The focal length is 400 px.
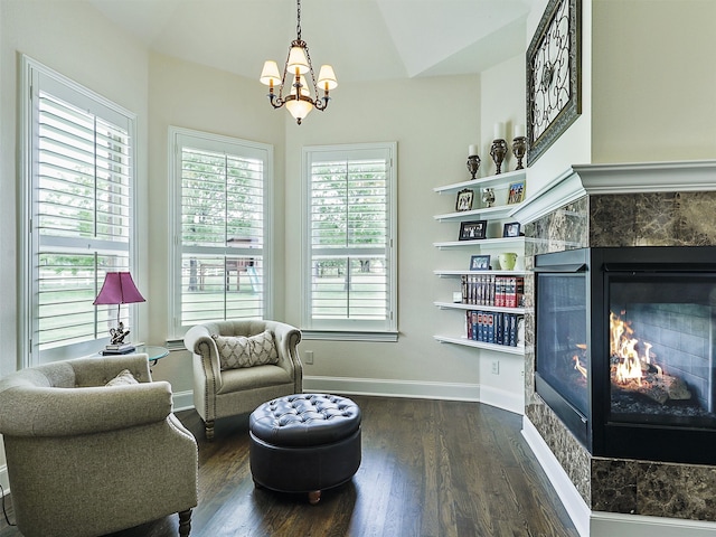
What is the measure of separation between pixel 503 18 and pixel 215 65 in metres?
2.78

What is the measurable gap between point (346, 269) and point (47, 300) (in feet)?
8.56

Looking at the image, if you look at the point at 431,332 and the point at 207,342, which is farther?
the point at 431,332

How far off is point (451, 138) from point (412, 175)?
21.5 inches

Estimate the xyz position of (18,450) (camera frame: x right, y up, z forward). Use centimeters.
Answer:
(-146, -78, 174)

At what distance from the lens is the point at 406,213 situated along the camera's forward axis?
14.2 ft

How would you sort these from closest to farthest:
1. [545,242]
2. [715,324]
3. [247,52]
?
[715,324] → [545,242] → [247,52]

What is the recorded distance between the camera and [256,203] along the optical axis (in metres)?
4.39

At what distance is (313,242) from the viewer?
4512 millimetres

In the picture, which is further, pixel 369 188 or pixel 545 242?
pixel 369 188

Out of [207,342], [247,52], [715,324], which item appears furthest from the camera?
[247,52]

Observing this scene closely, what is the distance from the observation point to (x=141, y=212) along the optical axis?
371 centimetres

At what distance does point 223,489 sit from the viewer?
8.16 feet

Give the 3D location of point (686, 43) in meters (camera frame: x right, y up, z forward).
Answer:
(1.59, 1.09, 1.96)

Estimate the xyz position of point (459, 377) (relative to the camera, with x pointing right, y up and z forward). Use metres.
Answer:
(1.06, -1.14, 4.22)

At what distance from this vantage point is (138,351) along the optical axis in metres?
3.45

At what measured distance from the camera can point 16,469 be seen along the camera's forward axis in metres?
1.76

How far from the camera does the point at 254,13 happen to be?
13.0ft

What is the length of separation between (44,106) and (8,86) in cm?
25

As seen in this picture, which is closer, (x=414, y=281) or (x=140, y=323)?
(x=140, y=323)

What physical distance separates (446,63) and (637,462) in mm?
3576

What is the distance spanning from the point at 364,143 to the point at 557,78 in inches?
87.5

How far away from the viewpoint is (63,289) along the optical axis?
2898 mm
